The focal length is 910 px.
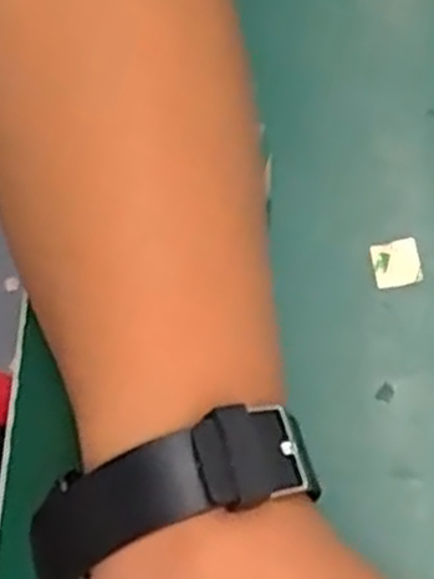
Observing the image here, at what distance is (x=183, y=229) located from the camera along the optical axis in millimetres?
262

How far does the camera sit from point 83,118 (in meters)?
0.26

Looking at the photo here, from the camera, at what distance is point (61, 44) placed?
0.848 ft

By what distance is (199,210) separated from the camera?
0.26 m

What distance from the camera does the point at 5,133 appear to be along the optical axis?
0.28m

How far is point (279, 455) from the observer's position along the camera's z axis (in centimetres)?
22.9

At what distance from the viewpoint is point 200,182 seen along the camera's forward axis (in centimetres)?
26.4

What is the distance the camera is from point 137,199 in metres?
0.26

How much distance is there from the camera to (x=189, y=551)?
0.21 meters
